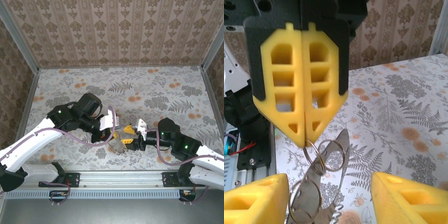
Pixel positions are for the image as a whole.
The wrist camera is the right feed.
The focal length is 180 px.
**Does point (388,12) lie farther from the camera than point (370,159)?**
Yes

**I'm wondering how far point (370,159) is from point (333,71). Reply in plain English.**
The segment joining point (333,71) and point (370,159) has a length of 0.329 metres.

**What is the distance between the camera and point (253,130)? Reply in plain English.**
The distance from the camera to point (253,130) comes out to 0.404 metres.

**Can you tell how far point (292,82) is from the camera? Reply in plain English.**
The depth of point (292,82) is 0.095 metres.

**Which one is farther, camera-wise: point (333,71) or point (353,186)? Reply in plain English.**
Checking point (333,71) against point (353,186), the farther from the camera turns out to be point (353,186).

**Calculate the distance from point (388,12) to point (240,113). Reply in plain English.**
The vector from point (388,12) to point (240,113) has a length of 0.632 metres.

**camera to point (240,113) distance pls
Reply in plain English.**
Measured from the camera, point (240,113) is 0.355 metres away.

